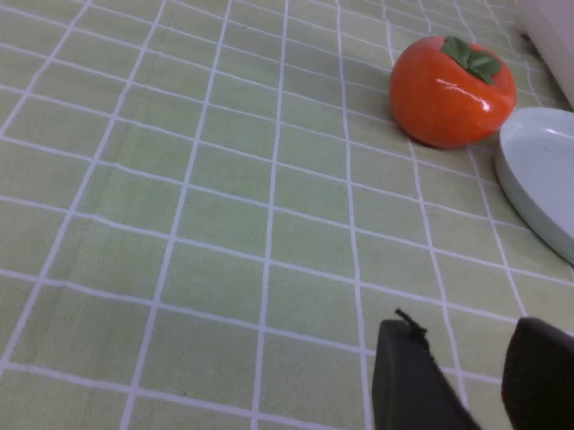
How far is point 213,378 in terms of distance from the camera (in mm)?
205

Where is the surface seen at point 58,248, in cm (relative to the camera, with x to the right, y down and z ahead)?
(-9.6, 1.4, 22.2)

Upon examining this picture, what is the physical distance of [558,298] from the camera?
31.0cm

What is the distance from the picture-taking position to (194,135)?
30.5 centimetres

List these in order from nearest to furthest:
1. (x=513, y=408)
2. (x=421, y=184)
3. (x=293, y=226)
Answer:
(x=513, y=408)
(x=293, y=226)
(x=421, y=184)

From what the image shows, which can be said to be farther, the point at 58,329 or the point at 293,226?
the point at 293,226

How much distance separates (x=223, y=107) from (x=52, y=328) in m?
0.18

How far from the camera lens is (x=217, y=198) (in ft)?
0.90

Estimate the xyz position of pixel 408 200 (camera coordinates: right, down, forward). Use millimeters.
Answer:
(72, -9, 329)

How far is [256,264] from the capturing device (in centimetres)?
25.3

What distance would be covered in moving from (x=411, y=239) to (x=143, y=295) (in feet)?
0.51

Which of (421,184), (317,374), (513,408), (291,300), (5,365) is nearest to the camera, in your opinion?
(513,408)

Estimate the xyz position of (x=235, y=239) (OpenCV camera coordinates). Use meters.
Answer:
(-0.025, 0.012, 0.260)

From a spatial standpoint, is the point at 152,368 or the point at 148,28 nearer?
the point at 152,368

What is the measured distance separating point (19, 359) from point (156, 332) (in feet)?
0.16

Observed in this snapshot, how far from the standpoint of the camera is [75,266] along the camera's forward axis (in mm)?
219

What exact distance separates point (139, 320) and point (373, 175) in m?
0.18

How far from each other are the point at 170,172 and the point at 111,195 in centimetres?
3.6

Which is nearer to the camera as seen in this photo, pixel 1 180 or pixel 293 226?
pixel 1 180

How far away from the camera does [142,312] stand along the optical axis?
0.21 meters

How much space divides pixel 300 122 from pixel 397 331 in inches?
9.96

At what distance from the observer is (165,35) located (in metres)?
0.37

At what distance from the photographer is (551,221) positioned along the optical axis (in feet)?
1.09
